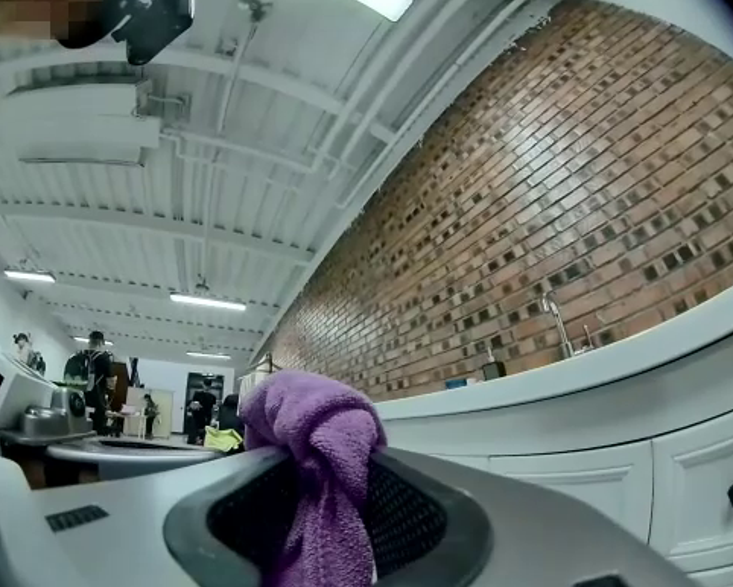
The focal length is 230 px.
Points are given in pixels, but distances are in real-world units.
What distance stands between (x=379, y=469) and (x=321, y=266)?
252.2 cm

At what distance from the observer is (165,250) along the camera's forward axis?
2.377m

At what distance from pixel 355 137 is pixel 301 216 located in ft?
3.778

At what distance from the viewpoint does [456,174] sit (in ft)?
3.986

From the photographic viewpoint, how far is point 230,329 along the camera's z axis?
13.548ft

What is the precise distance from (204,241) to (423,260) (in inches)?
93.43

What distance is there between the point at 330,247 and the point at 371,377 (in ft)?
4.908

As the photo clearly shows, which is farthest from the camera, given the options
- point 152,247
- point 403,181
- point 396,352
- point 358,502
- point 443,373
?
point 152,247

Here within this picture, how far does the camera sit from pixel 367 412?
92 millimetres

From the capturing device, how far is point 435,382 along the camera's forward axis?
102.8 cm

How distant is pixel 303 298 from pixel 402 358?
6.187ft

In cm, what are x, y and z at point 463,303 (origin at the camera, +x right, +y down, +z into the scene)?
(43.8, 3.7, 102.8)

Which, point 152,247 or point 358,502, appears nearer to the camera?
point 358,502

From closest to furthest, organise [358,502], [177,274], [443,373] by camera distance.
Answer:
[358,502]
[443,373]
[177,274]

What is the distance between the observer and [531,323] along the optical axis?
0.766 meters

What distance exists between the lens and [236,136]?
1.512m

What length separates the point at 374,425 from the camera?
90 mm

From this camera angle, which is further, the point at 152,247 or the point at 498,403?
the point at 152,247

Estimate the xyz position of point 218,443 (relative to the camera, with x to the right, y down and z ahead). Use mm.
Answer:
(-1668, 1684, 1913)

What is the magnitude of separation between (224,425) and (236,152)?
9.971 feet

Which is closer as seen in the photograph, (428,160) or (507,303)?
(507,303)

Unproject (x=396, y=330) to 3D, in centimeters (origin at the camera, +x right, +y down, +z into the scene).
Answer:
(17.6, 21.5, 133.6)

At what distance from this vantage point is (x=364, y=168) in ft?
6.574
